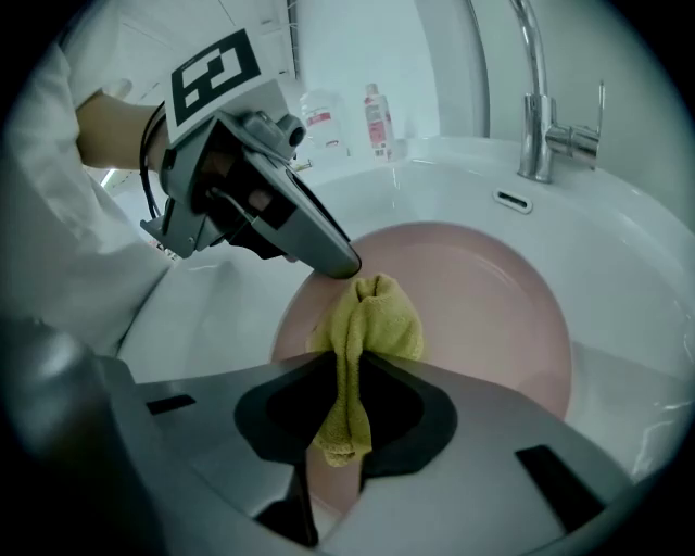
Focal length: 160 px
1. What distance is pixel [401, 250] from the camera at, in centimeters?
13.8
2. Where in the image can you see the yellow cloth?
[375, 320]
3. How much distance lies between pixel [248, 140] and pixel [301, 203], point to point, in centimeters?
4.7
